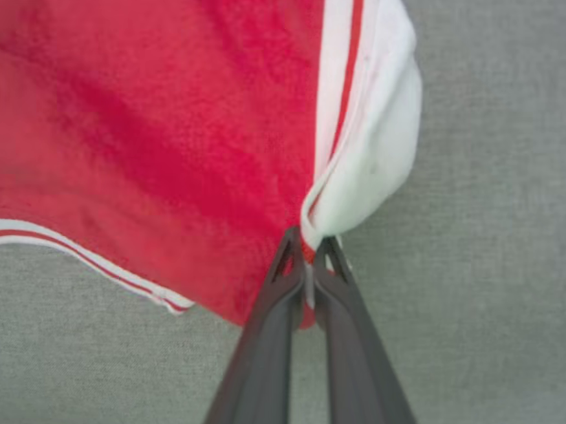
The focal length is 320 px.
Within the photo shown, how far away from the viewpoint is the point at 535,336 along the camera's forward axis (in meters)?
0.124

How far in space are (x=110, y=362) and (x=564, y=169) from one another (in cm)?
21.6

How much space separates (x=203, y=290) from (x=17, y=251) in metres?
0.094

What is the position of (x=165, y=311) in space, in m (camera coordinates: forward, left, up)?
(0.142, 0.052, -0.044)

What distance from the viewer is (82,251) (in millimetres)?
143

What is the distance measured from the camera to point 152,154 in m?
0.136

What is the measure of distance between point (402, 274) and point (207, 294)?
81 millimetres

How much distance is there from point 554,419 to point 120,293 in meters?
0.201

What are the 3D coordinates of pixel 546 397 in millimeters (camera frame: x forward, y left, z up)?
(125, -115, -82)

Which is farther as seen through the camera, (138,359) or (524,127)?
(138,359)

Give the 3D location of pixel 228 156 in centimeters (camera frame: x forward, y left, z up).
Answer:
(13.4, 2.3, 2.3)

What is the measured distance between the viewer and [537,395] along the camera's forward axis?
12.5cm

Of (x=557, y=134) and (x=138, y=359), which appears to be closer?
(x=557, y=134)

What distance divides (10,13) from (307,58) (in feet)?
0.417

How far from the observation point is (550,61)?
124mm

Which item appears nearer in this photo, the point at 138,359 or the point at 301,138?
the point at 301,138

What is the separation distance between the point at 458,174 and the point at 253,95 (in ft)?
0.298

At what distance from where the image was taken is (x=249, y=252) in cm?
12.5

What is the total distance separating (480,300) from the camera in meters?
0.127

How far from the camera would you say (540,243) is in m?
0.123

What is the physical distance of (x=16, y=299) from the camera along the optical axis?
5.92 inches
